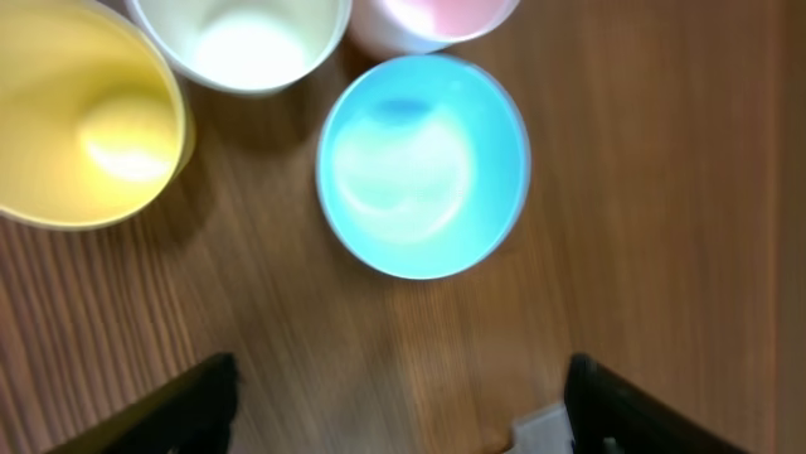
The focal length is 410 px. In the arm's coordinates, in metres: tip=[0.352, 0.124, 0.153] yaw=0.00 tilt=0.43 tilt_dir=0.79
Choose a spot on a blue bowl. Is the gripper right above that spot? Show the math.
Blue bowl: pixel (423, 165)
Where the gripper would land: (318, 241)
Error right in the picture ≈ 0.068 m
Error up in the picture ≈ 0.047 m
Picture right, in the arm's axes = (cos(yaw), sin(yaw)) = (cos(0.00), sin(0.00)) = (1.000, 0.000)
Picture up, in the arm's axes = (-sin(yaw), cos(yaw)) = (0.000, 1.000)
Move = error right · picture right + error up · picture up = 0.068 · (1.000, 0.000) + 0.047 · (0.000, 1.000) = (0.068, 0.047) m
New position = tip + move = (0.352, 0.124) + (0.068, 0.047) = (0.420, 0.171) m
Length of the move = √(0.068² + 0.047²) = 0.083 m
Lined up (within 0.02 m)? 0.083 ≥ 0.02, so no
